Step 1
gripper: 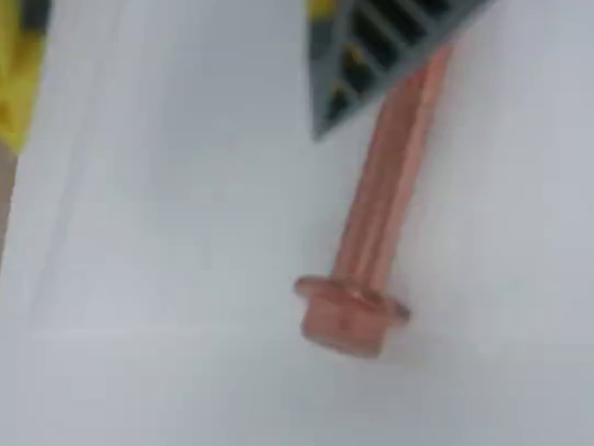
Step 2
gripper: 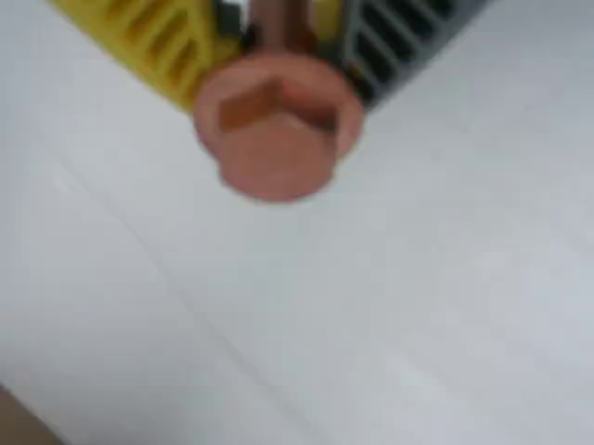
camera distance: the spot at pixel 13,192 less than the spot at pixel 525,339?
Yes.
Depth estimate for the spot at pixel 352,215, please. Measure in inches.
Around 12.2 inches.
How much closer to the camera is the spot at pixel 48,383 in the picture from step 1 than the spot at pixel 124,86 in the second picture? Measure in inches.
4.6 inches.
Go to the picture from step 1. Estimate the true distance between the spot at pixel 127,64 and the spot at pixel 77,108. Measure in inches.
Around 1.0 inches.
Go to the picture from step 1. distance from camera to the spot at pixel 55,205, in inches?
Around 6.6 inches.
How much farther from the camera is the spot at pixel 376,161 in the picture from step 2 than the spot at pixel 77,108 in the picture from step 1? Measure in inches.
5.4 inches.
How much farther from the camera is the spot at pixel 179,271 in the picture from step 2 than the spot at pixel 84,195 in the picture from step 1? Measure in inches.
4.5 inches.
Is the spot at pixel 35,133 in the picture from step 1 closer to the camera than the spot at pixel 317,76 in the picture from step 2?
No.
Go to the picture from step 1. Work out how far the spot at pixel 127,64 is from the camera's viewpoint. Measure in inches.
Around 7.1 inches.
